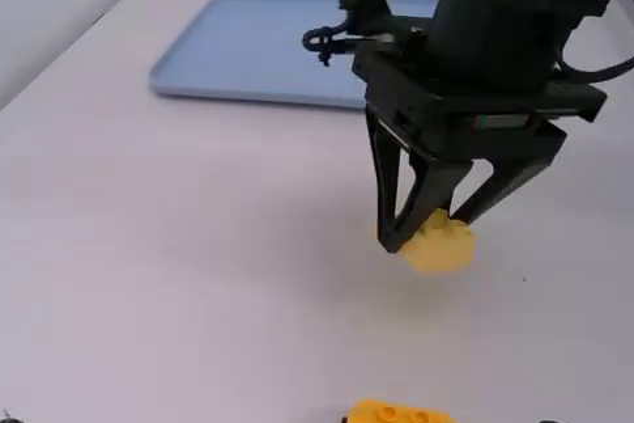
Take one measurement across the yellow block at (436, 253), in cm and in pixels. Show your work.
Real size: about 3.5 cm
Endpoints: (420, 272), (463, 223)
Size in the image = sqrt((463 - 420)^2 + (272 - 223)^2) = 65 px
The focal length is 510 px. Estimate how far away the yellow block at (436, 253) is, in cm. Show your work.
Depth = focal length * real size / size in the image = 510 * 3.5 / 65 = 27.5 cm
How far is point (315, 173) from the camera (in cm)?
42.5
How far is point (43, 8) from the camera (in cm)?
59.5
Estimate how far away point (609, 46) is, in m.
0.561
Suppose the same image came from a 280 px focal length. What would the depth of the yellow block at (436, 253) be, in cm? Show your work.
Depth = focal length * real size / size in the image = 280 * 3.5 / 65 = 15.1 cm
